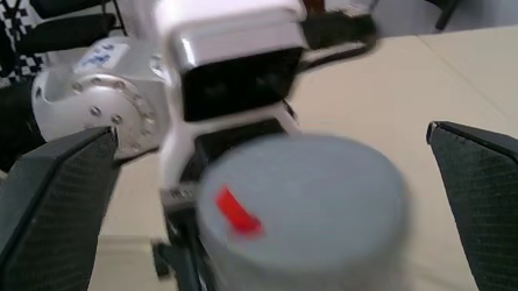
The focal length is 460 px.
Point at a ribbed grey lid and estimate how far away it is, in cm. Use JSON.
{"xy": [324, 197], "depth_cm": 9.2}
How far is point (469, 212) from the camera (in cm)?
8.7
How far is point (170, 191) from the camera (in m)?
0.169
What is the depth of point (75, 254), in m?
0.077
